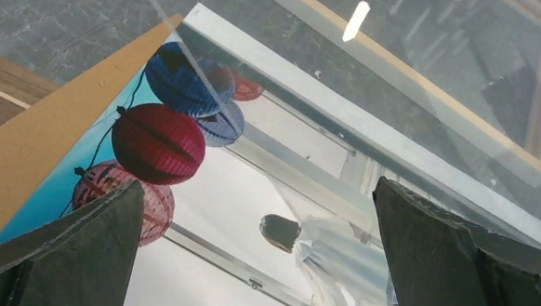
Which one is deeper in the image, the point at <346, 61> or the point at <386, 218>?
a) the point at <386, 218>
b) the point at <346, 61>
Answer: b)
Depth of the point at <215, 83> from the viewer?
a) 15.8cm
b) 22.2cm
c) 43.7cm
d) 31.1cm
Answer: d)
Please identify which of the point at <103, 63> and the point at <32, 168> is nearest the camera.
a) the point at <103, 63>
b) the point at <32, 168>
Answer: b)
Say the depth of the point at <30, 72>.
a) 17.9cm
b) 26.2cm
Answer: b)
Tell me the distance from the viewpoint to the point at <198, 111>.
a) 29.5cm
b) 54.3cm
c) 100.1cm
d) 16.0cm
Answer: a)
